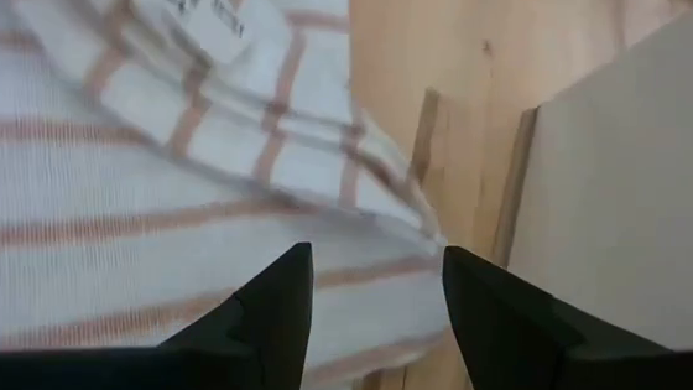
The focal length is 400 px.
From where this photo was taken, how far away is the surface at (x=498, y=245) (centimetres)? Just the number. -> 21.7
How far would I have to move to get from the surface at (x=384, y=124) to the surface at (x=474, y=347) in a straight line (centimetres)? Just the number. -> 14.8
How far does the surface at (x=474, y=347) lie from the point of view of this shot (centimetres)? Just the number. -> 8.6
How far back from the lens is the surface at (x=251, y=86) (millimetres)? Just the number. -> 191
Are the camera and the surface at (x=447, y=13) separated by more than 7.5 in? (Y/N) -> Y
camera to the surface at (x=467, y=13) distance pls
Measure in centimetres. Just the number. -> 28.2
